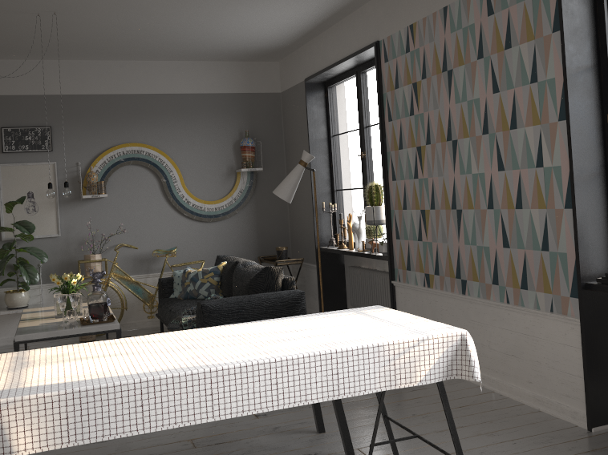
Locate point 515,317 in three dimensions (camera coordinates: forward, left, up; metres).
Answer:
(4.42, -1.32, -0.56)

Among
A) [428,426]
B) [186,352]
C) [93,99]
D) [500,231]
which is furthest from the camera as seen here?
[93,99]

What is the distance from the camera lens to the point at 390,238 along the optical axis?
235 inches

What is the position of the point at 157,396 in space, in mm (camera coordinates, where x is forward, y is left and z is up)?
(2426, 489, -566)

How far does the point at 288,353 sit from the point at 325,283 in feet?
16.6

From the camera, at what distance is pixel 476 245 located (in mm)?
4768

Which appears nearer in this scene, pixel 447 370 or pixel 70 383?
pixel 70 383

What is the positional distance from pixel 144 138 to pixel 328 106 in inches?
83.1

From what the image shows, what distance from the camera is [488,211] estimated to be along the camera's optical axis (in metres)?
4.61

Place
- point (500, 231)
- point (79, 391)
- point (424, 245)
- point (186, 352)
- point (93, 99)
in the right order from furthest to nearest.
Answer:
point (93, 99)
point (424, 245)
point (500, 231)
point (186, 352)
point (79, 391)

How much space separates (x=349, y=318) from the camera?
10.8 ft

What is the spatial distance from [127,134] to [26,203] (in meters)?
1.28

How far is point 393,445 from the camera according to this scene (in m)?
3.56

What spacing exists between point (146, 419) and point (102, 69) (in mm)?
6151

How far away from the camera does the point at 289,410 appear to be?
4.59 metres

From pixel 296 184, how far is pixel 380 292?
1848 mm

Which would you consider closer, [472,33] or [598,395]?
[598,395]

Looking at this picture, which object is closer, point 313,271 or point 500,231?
point 500,231

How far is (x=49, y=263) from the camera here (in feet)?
25.3

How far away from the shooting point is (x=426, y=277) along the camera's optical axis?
5.47 m

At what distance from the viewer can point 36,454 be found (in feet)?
13.5

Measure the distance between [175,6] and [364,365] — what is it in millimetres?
4129

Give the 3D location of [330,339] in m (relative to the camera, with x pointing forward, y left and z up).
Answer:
(2.84, -0.10, -0.44)
